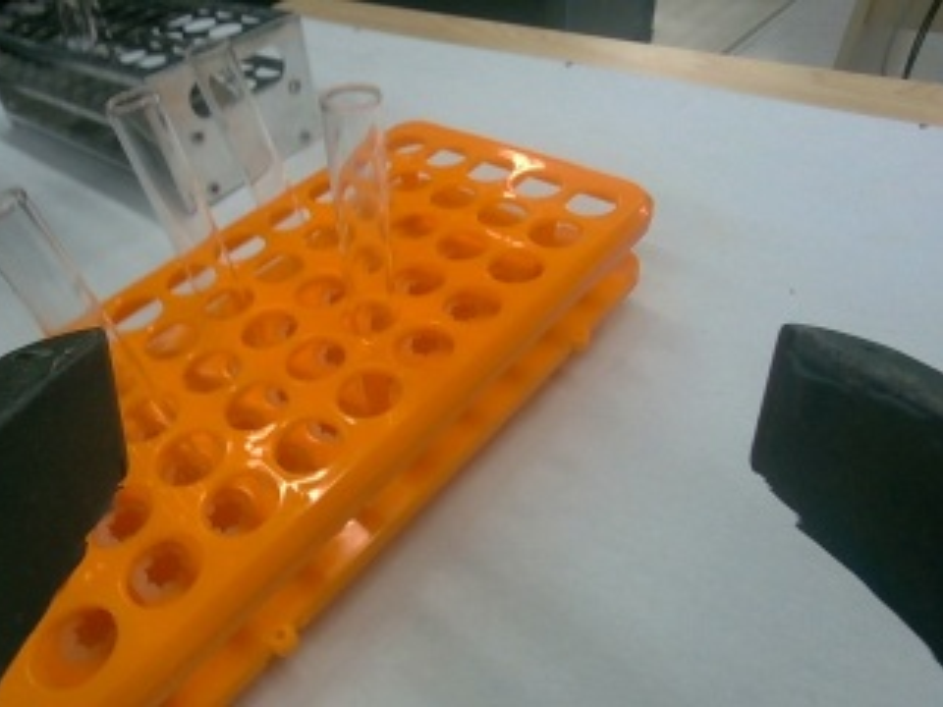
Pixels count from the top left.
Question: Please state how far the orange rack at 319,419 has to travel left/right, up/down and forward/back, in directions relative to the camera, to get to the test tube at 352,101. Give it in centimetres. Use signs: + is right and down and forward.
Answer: 1.0, -7.8, -2.0

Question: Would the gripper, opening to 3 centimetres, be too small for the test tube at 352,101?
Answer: no

